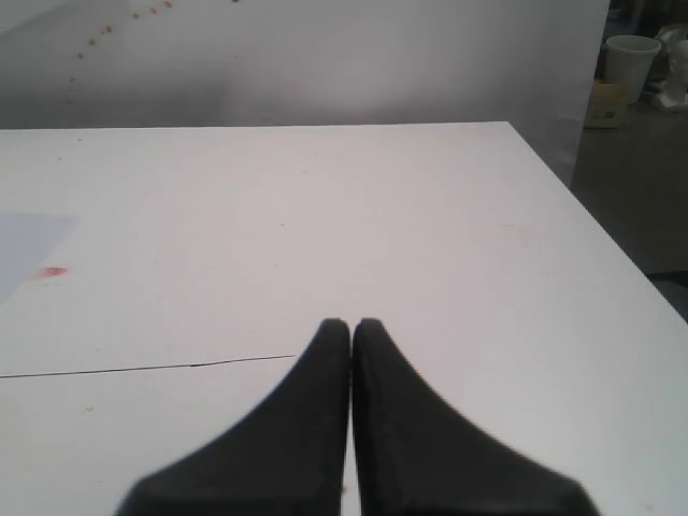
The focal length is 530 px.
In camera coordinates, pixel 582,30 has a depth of 69.3 cm.
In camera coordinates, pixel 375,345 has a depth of 10.1 cm.
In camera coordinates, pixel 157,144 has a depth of 62.2 cm.
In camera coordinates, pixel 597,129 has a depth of 263.7 cm.
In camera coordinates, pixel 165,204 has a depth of 50.9 cm.
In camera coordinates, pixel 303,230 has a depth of 47.7 cm.
